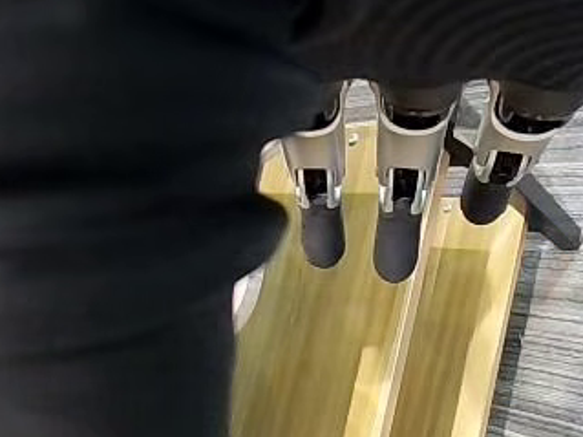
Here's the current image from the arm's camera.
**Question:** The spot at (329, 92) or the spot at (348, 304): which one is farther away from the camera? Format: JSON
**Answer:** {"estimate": "spot at (348, 304)"}

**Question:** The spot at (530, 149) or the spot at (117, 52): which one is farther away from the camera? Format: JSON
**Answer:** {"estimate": "spot at (530, 149)"}

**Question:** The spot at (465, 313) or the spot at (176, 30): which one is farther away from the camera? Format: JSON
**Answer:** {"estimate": "spot at (465, 313)"}

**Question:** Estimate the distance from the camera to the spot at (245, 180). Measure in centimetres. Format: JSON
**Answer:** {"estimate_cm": 5.6}

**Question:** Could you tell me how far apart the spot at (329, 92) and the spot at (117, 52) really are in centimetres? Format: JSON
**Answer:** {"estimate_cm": 4.3}

